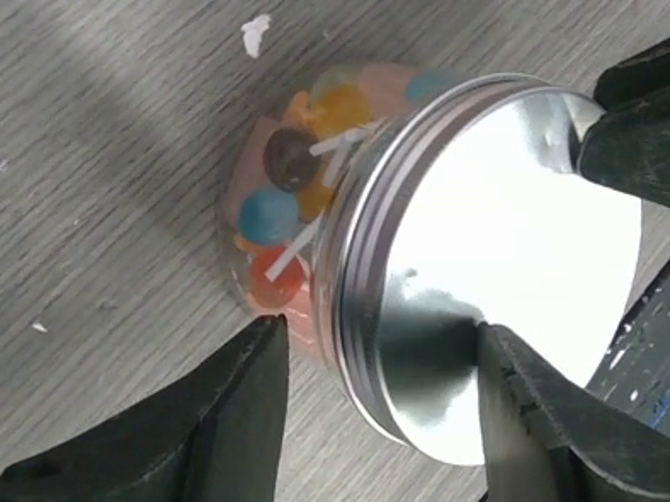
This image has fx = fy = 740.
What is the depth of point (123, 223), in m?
0.168
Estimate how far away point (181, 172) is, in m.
0.173
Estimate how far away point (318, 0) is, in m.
0.183
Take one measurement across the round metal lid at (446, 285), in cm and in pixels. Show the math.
Real span ≈ 6.6 cm
Edge pixels: (339, 366), (585, 181)
Apparent span = √((585 - 339)² + (366 - 181)²) = 308 px
